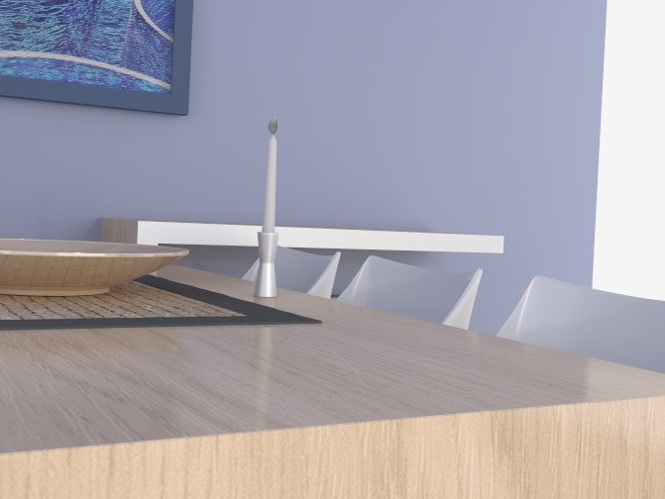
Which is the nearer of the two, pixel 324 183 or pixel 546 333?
pixel 546 333

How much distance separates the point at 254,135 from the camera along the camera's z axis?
3.13 metres

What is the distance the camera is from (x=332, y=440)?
675 mm

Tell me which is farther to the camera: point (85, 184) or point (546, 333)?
point (85, 184)

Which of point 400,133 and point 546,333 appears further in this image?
point 400,133

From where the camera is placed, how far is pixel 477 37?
11.7ft

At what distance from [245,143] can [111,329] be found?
2.02 meters

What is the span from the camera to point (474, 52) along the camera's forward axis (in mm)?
3550

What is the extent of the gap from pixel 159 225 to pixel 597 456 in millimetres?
1890

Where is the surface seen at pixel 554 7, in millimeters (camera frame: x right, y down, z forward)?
(959, -1048, 3730)

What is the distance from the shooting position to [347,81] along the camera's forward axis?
10.8ft

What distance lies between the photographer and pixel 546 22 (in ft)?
12.2

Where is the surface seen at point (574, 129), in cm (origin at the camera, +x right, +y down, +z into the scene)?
(107, -53, 382)

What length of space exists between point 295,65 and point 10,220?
3.65 feet

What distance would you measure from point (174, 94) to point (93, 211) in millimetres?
463

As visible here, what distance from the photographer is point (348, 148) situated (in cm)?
331

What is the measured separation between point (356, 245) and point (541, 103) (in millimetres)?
1370

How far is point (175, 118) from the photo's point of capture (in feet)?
9.85

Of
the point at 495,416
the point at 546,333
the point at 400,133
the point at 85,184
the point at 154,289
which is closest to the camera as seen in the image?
the point at 495,416

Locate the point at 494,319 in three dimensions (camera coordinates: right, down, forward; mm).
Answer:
(680, 294, 3668)

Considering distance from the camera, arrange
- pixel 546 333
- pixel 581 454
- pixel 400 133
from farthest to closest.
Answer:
pixel 400 133
pixel 546 333
pixel 581 454

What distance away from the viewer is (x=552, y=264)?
3801mm

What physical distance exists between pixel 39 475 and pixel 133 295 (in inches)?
40.5
